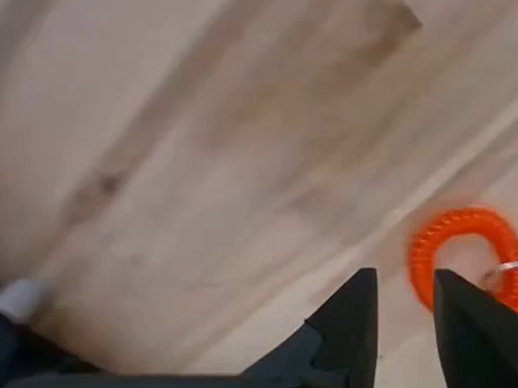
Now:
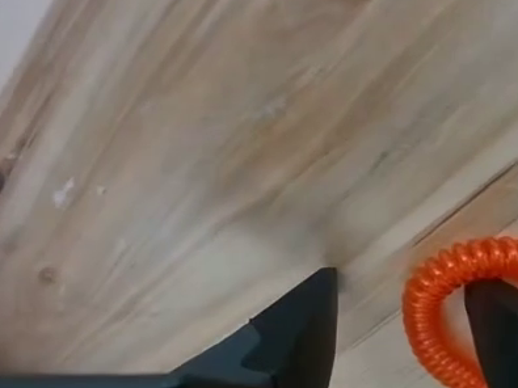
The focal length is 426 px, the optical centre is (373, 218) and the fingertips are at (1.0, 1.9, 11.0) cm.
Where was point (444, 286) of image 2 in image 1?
[435, 242]
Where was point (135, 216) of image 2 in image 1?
[212, 211]
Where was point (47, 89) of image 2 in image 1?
[157, 125]
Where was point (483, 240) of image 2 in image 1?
[457, 209]
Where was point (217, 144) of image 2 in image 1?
[279, 157]
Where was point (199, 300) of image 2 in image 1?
[254, 271]
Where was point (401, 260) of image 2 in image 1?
[404, 228]
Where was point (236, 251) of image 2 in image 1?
[285, 231]
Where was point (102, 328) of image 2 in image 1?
[174, 300]
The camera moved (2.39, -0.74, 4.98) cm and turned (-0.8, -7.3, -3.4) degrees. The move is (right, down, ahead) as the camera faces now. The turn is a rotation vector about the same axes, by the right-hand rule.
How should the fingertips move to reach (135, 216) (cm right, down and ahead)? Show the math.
In image 1: (212, 211)
Lens distortion: small
Without the rotation = (212, 211) rotated by (0.8, 7.3, 3.4) degrees = (272, 198)
Shift in x = 272 - 135 = 137 px
Pixels from centre = 272 - 373 = -101 px
Depth = (focal length · move right - pixels from centre · move ahead) / shift = (426 · 2.39 - (-101) · 4.98) / 137 = (1018.14 - (-502.98)) / 137 = 1521.12 / 137 = 11.1 cm
Right of the camera = (x - centre x) · depth / focal length = (135 - 373) · 11.1 / 426 = -6.2 cm
Down from the camera = (y - centre y) · depth / focal length = (216 - 218) · 11.1 / 426 = -0.1 cm
Offset = (right, down, depth) - fingertips = (-6.2, -0.1, 11.1) - (1.0, 1.9, 11.0) = (-7.2, -2.0, 0.1) cm
If I closed now, would that point be between the fingertips? no
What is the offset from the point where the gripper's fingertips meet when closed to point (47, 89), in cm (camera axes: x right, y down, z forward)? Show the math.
In image 1: (157, 125)
Lens distortion: small
Without the rotation = (157, 125) rotated by (0.8, 7.3, 3.4) degrees = (226, 113)
Shift in x = 226 - 47 = 179 px
Pixels from centre = 226 - 373 = -147 px
Depth = (focal length · move right - pixels from centre · move ahead) / shift = (426 · 2.39 - (-147) · 4.98) / 179 = (1018.14 - (-732.06)) / 179 = 1750.2 / 179 = 9.8 cm
Right of the camera = (x - centre x) · depth / focal length = (47 - 373) · 9.8 / 426 = -7.5 cm
Down from the camera = (y - centre y) · depth / focal length = (89 - 218) · 9.8 / 426 = -3.0 cm
Offset = (right, down, depth) - fingertips = (-7.5, -3.0, 9.8) - (1.0, 1.9, 11.0) = (-8.5, -4.9, -1.2) cm
If I closed now, would that point be between the fingertips? no
